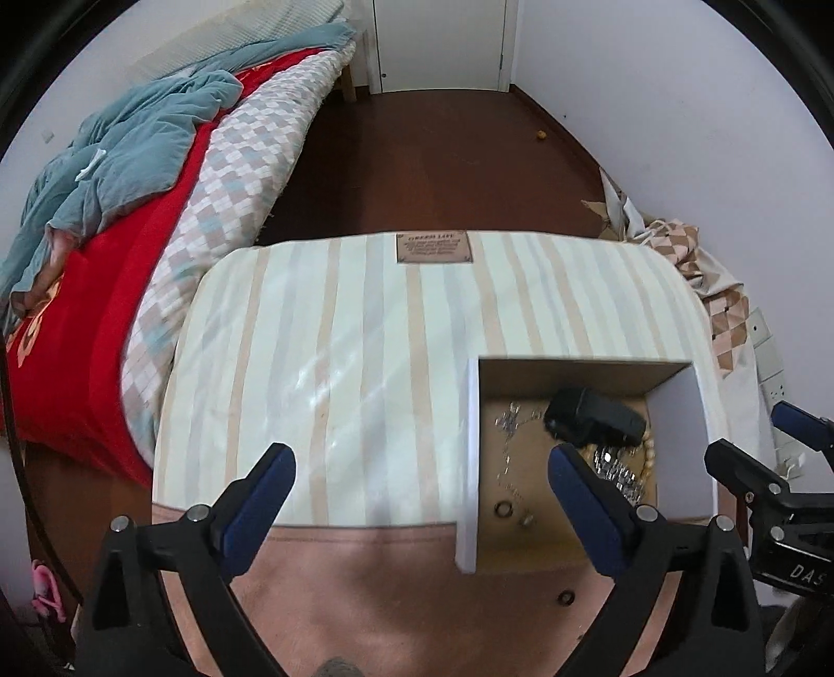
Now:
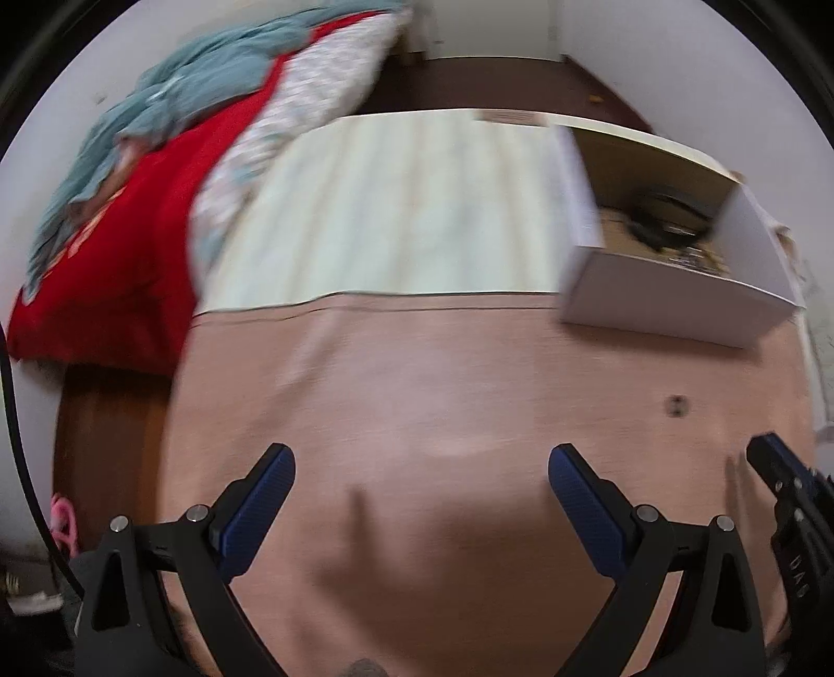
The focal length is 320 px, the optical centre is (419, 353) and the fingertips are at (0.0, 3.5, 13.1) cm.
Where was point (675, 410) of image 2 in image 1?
[566, 598]
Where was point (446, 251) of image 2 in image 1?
[357, 483]
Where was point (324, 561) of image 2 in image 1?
out of view
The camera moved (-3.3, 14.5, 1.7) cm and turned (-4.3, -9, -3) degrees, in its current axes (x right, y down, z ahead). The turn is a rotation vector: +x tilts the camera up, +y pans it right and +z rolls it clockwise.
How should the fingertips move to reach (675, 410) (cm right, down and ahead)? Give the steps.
Match in image 1: (566, 598)
Lens distortion: too large to triangulate
Estimated depth ≈ 14.6 cm
Right of the camera ≈ 15.5 cm
Down from the camera ≈ 3.4 cm
From the fingertips = (right, down, depth) - fingertips = (15.5, 3.4, 14.6) - (0.0, 3.5, 13.1) = (15.5, -0.1, 1.5) cm
Would the fingertips close on that exact spot? no
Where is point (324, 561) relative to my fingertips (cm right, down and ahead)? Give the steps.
Match in image 1: out of view, so can't triangulate
Estimated depth ≈ 14.4 cm
Right of the camera ≈ -5.2 cm
Down from the camera ≈ 11.5 cm
From the fingertips = (right, down, depth) - fingertips = (-5.2, 11.5, 14.4) - (0.0, 3.5, 13.1) = (-5.2, 8.0, 1.3) cm
Would the fingertips close on that exact spot? no
